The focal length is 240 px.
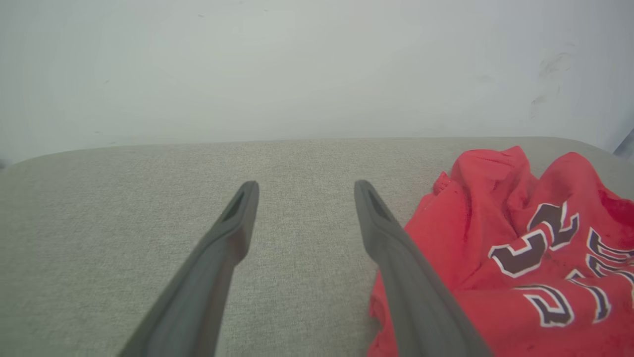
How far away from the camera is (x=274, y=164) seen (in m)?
0.328

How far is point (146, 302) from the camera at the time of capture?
0.173 meters

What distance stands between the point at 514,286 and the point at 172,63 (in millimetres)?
603

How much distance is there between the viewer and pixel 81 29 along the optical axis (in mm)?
417

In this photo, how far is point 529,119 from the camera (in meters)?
0.678

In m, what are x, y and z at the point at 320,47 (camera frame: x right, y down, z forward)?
(0.012, -0.254, 0.495)

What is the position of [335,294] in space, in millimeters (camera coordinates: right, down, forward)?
(16, 94, 184)

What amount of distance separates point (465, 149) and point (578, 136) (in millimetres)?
706

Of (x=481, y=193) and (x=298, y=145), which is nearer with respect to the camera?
(x=481, y=193)

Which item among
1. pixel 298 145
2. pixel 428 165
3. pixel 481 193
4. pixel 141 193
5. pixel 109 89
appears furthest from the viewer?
pixel 109 89

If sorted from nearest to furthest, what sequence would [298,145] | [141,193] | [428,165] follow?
[141,193]
[428,165]
[298,145]

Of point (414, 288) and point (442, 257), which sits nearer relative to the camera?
point (414, 288)

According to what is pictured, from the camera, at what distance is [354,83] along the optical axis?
0.549m

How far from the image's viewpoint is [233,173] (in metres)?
0.305

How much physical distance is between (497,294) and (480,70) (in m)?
0.611

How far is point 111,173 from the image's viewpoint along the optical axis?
0.301 m

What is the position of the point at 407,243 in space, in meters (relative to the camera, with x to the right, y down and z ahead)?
(0.028, 0.022, 0.073)

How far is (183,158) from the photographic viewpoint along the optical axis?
336mm

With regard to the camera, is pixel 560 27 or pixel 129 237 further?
pixel 560 27

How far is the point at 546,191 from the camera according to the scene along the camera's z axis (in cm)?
23.3

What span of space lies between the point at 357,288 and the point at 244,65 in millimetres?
469

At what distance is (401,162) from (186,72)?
1.484 ft

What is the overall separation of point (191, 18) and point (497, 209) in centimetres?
55.1
